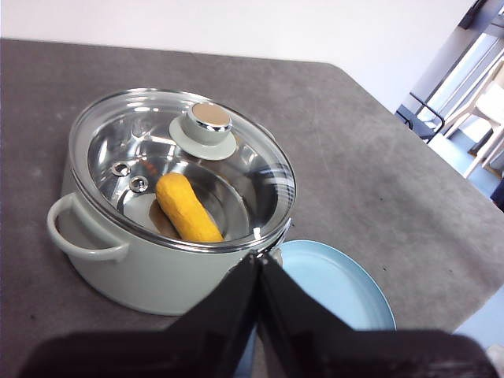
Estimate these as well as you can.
Where in the image do you see the corn, and how far from the camera (in meters)?
Answer:
<187, 208>, 0.409 m
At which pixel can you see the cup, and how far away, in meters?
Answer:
I can't find the cup in this picture.
